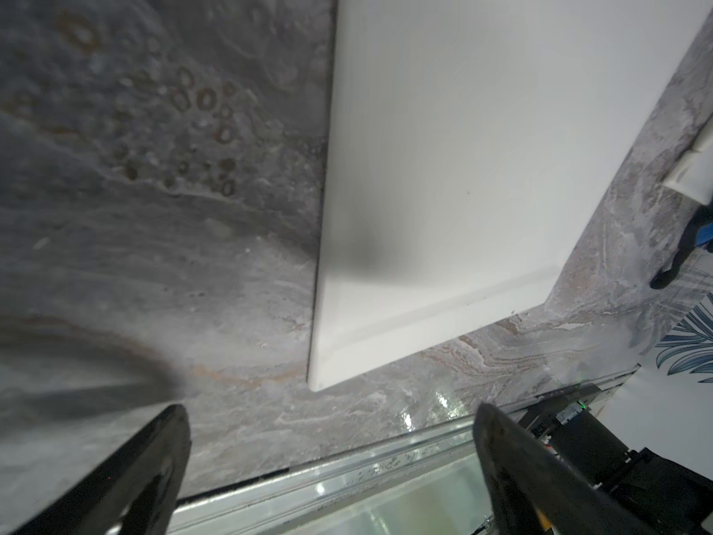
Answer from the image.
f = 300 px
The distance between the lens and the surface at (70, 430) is 87 millimeters.
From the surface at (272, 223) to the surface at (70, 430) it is 87 millimeters.
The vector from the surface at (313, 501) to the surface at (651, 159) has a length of 274 millimeters.
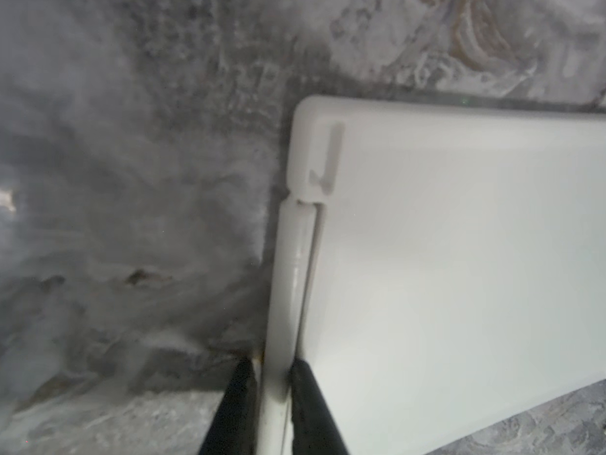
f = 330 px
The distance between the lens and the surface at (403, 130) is 74 millimeters.
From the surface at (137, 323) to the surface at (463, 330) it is 108 millimeters.
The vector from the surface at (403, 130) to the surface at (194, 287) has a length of 56 millimeters.
